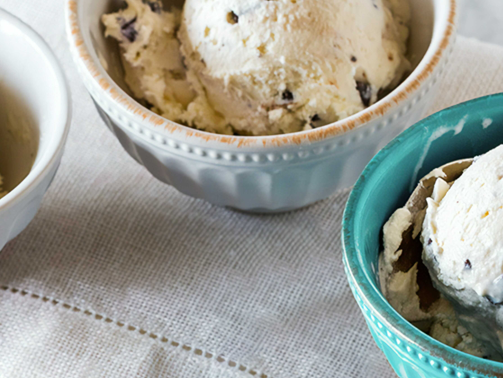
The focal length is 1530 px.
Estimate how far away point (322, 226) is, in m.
0.520
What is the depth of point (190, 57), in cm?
50.9
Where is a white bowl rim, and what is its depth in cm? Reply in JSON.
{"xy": [274, 139], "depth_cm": 46.3}
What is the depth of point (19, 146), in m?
0.515
